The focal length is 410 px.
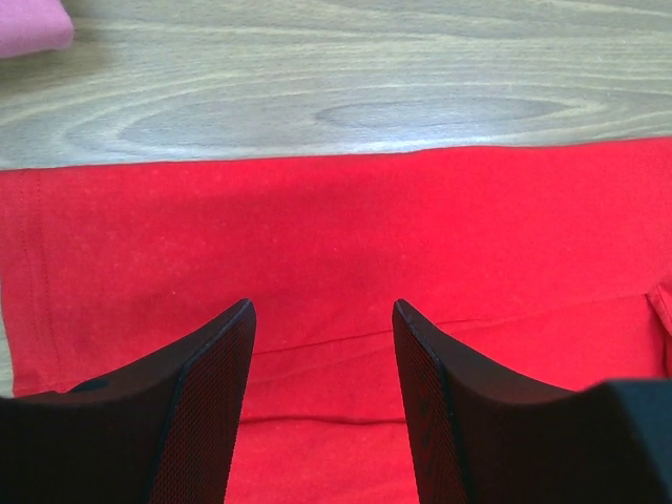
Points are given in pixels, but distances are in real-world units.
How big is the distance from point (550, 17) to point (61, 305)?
1.014 feet

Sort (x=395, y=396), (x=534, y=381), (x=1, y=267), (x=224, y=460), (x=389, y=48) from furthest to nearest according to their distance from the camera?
1. (x=395, y=396)
2. (x=389, y=48)
3. (x=1, y=267)
4. (x=224, y=460)
5. (x=534, y=381)

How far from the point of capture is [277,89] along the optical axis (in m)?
0.208

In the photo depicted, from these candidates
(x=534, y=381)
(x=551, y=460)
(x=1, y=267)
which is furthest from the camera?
(x=1, y=267)

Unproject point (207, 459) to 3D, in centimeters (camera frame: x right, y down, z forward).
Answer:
(-3.1, 4.8, 9.7)

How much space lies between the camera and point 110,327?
0.661 ft

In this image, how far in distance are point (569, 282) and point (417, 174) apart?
0.407 ft

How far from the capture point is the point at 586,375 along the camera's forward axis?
0.271 metres

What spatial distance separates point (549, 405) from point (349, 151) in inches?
7.63

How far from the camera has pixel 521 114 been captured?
24.2 centimetres

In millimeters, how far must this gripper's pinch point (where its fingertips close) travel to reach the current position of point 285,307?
76

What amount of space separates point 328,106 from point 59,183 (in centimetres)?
13.5

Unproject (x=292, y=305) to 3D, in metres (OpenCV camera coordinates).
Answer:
(-0.025, 0.026, 0.222)

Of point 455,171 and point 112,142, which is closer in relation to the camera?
point 112,142

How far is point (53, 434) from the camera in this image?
0.048 metres

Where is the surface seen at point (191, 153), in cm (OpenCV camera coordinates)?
(-7.3, -5.1, 20.2)

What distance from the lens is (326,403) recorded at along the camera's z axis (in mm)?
231

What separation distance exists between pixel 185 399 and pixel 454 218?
19.0 centimetres

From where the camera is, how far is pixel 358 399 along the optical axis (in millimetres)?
235

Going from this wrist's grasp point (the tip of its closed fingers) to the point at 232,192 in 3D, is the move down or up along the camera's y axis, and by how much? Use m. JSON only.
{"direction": "up", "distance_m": 0.051}

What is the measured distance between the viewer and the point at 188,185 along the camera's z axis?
0.666 feet

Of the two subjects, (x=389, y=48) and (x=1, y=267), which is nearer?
(x=1, y=267)

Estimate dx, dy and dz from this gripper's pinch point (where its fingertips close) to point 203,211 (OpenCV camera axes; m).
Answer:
(-0.062, -0.042, 0.057)

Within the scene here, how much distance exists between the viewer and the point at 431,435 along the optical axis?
0.297 feet

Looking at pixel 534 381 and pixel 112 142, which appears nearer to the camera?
pixel 534 381

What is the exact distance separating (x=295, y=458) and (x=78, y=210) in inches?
6.75

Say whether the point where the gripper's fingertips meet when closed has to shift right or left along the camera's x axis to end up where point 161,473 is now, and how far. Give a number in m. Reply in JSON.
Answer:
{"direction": "left", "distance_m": 0.026}
